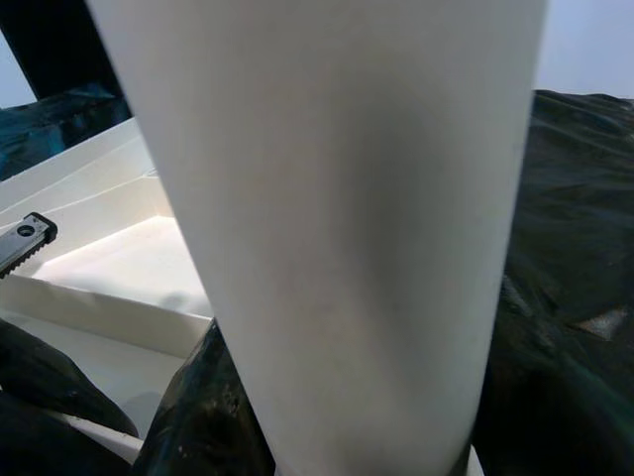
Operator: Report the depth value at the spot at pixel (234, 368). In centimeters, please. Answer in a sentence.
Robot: From the look of it, the spot at pixel (234, 368) is 6.1 centimeters from the camera.
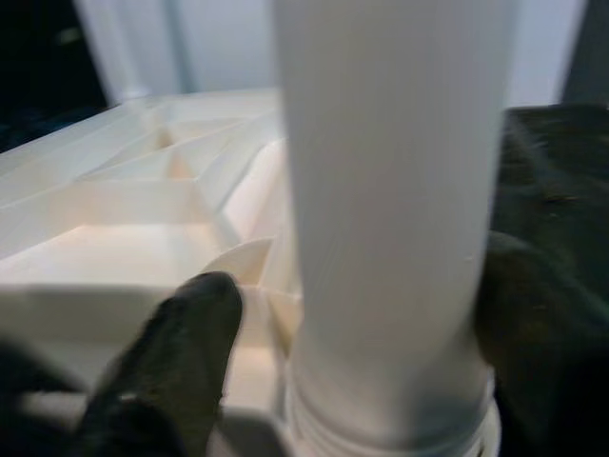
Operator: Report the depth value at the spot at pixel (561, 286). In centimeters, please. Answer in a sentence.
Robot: From the look of it, the spot at pixel (561, 286) is 6.6 centimeters from the camera.
